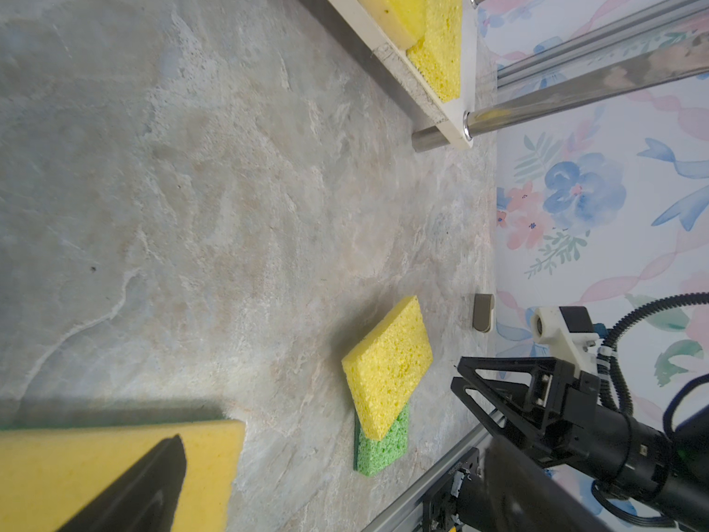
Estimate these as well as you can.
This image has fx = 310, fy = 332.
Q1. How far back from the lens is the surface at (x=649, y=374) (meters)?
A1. 0.599 m

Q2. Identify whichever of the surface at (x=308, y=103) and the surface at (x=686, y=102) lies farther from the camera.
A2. the surface at (x=686, y=102)

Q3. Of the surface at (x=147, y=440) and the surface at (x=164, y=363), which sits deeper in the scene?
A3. the surface at (x=164, y=363)

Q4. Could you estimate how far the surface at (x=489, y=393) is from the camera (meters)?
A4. 0.292 m

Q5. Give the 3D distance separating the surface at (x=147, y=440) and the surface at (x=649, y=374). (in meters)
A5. 0.785 m

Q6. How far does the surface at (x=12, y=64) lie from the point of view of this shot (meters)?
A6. 0.126 m

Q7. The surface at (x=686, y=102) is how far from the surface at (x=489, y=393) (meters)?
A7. 0.685 m

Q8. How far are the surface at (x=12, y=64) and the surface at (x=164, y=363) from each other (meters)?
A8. 0.145 m

